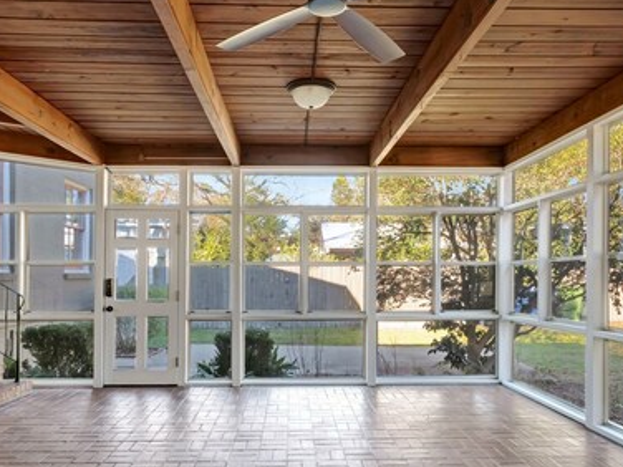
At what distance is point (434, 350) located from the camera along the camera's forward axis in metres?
6.30

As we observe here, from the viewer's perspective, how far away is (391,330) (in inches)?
246

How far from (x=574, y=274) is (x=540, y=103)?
1664 mm

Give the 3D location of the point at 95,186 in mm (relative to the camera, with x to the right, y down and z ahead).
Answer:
(-2562, -543, 6093)

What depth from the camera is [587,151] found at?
15.4 ft

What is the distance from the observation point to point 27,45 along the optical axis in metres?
3.57

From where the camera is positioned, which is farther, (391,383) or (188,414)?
(391,383)

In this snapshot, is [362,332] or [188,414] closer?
[188,414]

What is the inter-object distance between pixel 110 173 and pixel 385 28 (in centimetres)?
411

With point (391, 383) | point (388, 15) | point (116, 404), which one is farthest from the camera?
point (391, 383)

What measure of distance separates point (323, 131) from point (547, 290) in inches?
115

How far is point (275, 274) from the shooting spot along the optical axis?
20.3 ft

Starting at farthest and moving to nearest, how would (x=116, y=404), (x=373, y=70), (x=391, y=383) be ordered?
(x=391, y=383), (x=116, y=404), (x=373, y=70)

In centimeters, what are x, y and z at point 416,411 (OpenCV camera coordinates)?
(102, 174, 487)

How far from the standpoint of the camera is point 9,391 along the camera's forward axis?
5.08m

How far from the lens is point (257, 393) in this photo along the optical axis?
5591mm

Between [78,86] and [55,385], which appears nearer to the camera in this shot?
[78,86]

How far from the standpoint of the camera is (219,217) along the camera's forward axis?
6.22m

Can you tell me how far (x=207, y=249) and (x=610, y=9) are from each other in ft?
14.8

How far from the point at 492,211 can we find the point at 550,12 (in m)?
3.44

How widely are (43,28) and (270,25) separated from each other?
1602 millimetres

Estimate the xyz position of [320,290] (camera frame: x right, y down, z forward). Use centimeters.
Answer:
(11, 71, 620)

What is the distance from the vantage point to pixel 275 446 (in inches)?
150
